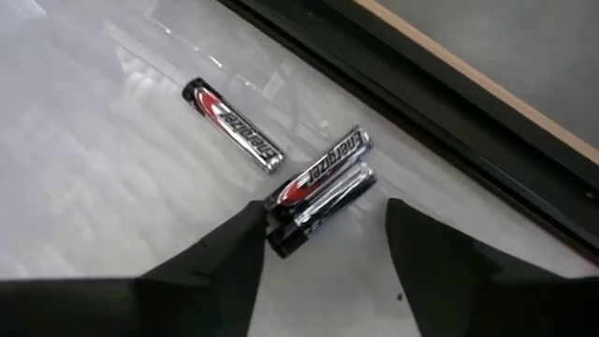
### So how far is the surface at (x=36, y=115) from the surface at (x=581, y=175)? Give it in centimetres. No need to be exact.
Approx. 20 cm.

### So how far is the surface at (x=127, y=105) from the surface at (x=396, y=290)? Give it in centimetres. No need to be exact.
Approx. 12 cm.

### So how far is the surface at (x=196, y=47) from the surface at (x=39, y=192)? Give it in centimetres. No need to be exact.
Approx. 8 cm.

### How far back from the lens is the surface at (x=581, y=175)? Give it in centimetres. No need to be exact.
Approx. 10 cm.

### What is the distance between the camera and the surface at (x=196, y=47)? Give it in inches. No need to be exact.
Approx. 5 in.

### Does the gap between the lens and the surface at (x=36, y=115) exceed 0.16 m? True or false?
False.

